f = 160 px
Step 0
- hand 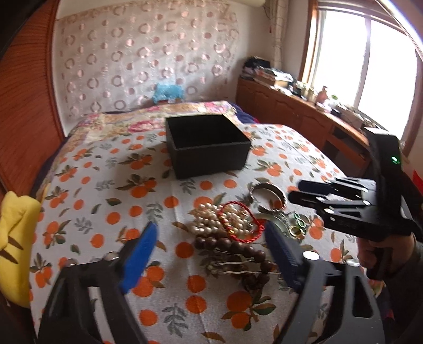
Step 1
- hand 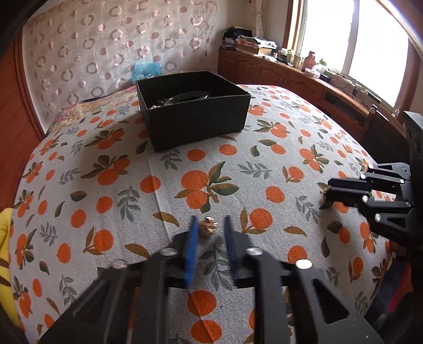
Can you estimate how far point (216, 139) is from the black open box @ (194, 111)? ~5.3 centimetres
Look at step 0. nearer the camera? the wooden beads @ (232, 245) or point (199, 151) Looks like the wooden beads @ (232, 245).
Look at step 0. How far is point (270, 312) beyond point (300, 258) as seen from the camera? 5.7 centimetres more distance.
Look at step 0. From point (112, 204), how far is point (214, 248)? Just about 15.8 centimetres.
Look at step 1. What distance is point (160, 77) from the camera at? Close to 21.6 centimetres.
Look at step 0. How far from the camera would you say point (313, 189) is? Roughly 20.7 centimetres.
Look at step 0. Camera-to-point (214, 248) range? Roughly 16.2 centimetres.
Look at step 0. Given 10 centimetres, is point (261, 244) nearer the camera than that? no
